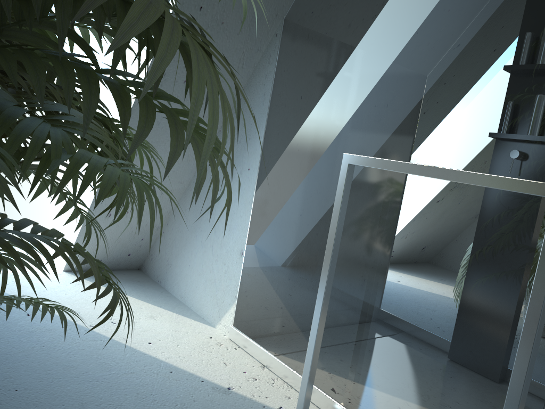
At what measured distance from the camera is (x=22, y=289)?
7.23 feet

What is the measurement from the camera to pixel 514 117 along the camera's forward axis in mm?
1159

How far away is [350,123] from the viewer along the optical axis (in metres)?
1.58

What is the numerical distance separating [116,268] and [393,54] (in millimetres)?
1988

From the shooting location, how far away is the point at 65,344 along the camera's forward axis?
1.75 meters

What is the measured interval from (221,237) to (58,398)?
3.11 ft

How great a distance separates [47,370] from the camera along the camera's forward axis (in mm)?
1551

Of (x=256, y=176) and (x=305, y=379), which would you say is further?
(x=256, y=176)

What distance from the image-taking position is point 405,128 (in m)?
1.41

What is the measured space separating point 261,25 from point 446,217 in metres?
1.09

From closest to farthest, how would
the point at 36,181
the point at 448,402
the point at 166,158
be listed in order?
the point at 36,181 < the point at 448,402 < the point at 166,158

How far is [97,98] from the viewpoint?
39 centimetres

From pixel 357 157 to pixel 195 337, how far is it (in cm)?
111

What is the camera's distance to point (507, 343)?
1.14 meters

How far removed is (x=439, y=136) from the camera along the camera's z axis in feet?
4.32

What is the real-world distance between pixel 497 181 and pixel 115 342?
4.86 ft

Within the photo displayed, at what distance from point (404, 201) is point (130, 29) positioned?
1232mm

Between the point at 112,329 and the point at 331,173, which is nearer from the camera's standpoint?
the point at 331,173

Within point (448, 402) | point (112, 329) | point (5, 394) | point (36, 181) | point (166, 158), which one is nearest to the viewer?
point (36, 181)

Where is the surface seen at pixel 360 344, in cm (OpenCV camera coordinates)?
(28, 44, 149)

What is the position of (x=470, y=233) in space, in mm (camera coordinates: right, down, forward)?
(515, 76, 1229)

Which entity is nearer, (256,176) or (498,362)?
(498,362)

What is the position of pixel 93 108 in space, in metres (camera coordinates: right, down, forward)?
(-0.15, -0.08, 0.39)
